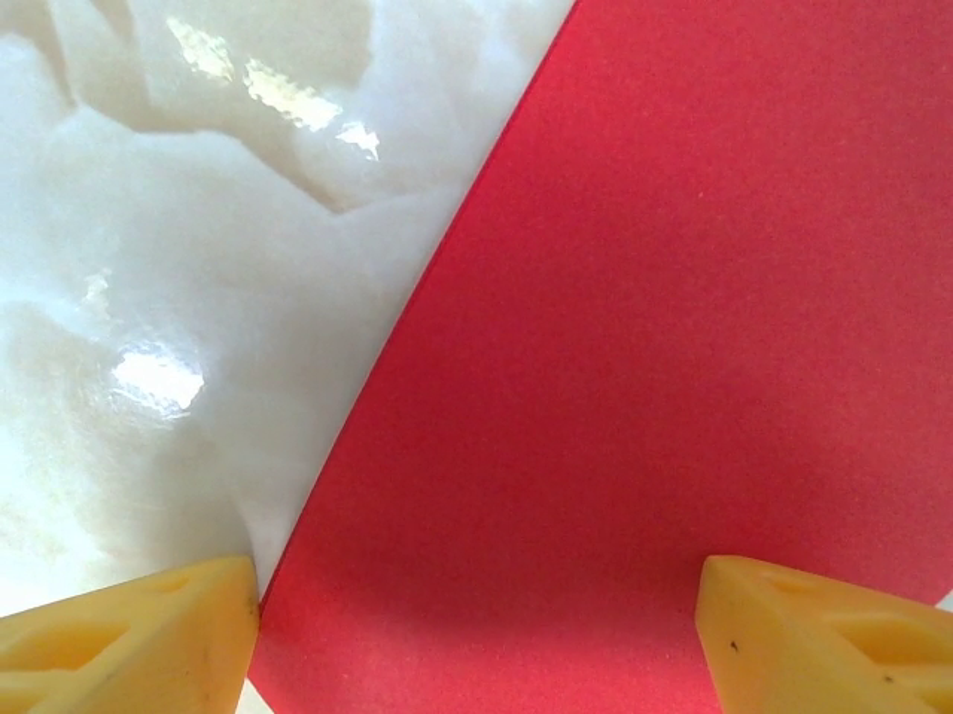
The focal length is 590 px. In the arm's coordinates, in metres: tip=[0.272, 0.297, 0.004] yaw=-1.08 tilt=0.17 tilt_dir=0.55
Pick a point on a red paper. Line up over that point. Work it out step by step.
Red paper: pixel (670, 342)
Spot straight below the gripper: (480, 584)
Error right in the picture: about 0.025 m
Error up in the picture: about 0.041 m
Picture right, in the arm's axes = (cos(yaw), sin(yaw)) = (cos(-1.08), sin(-1.08)) = (0.471, -0.882)
Picture up, in the arm's axes = (-sin(yaw), cos(yaw)) = (0.882, 0.471)
Move = error right * picture right + error up * picture up = 0.025 * (0.471, -0.882) + 0.041 * (0.882, 0.471) = (0.048, -0.003) m
New position = tip + move = (0.272, 0.297) + (0.048, -0.003) = (0.320, 0.294) m
Distance to move = sqrt(0.048^2 + (-0.003)^2) = 0.048 m
Lined up before moving (within 0.02 m)? 0.048 >= 0.02, so no
